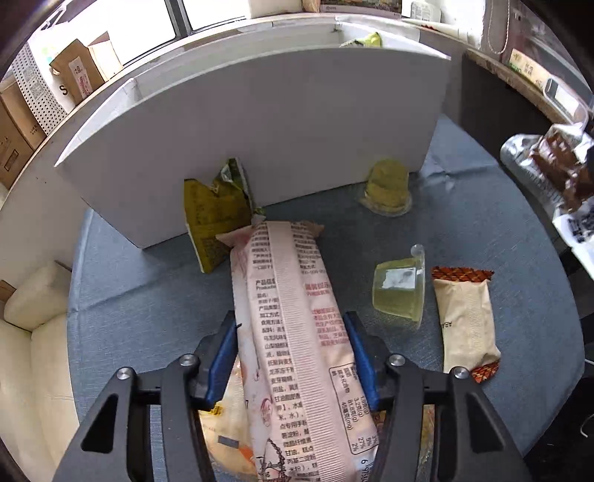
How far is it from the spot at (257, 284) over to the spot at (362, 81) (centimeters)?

12.9

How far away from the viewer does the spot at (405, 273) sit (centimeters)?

11.4

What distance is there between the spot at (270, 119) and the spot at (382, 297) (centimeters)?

12.1

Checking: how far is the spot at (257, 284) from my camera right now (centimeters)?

9.9

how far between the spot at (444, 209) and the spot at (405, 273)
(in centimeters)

10.5

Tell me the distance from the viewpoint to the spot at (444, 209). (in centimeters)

16.8

